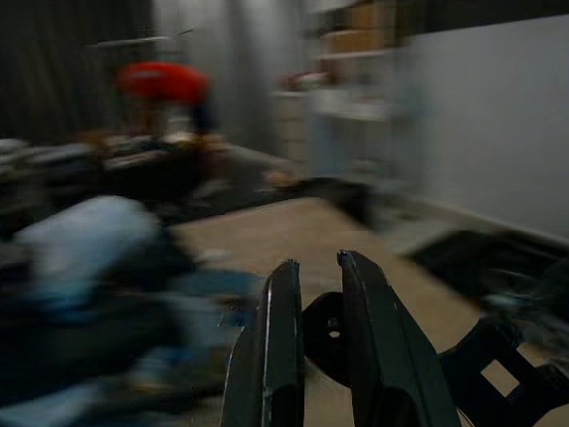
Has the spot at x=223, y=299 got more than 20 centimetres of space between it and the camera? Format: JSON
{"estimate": true}
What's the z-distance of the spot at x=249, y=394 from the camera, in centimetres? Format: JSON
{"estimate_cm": 6.6}
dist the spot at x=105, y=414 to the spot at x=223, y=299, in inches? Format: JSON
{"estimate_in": 5.8}
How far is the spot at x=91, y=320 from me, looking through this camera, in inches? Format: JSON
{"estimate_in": 15.1}
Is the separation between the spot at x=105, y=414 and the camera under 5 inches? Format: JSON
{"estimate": false}
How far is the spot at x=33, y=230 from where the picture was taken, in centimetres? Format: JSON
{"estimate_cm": 41.4}
